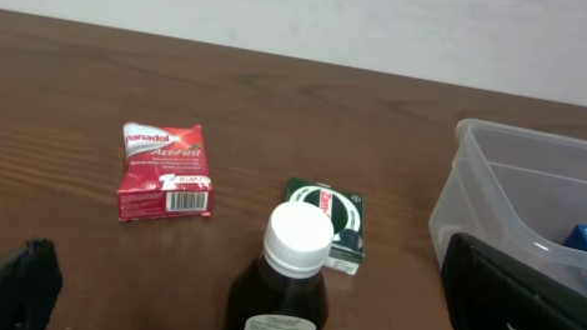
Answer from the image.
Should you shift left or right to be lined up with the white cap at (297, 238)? right
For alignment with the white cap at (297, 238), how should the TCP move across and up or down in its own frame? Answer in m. right: 0.025 m, down: 0.053 m
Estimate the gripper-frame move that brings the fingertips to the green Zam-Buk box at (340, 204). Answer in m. right: 0.077 m, down: 0.131 m, forward: 0.183 m
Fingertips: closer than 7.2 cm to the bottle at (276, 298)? no
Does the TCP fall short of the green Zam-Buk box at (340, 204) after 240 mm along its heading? no
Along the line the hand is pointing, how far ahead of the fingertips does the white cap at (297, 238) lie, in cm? 6.3 cm
